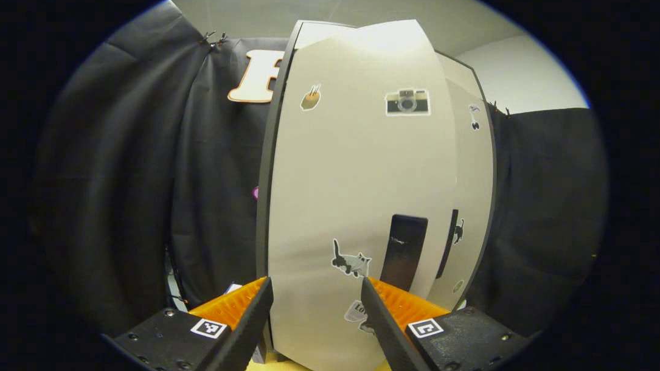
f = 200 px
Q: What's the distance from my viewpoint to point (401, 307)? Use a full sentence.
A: Measured from the camera, point (401, 307) is 8.9 cm away.
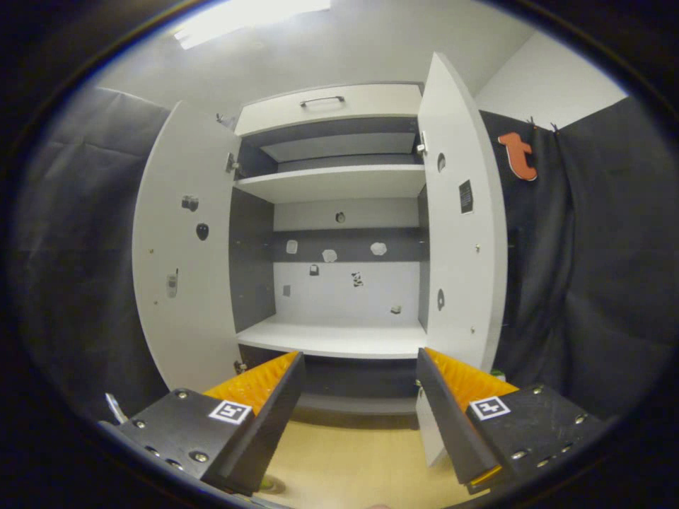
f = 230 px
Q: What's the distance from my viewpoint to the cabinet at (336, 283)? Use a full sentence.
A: Measured from the camera, the cabinet at (336, 283) is 75.0 cm away.
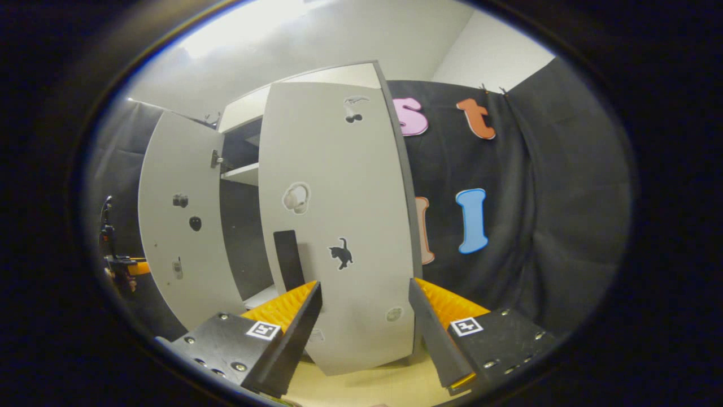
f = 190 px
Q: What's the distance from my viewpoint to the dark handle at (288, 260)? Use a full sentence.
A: Measured from the camera, the dark handle at (288, 260) is 23.5 cm away.
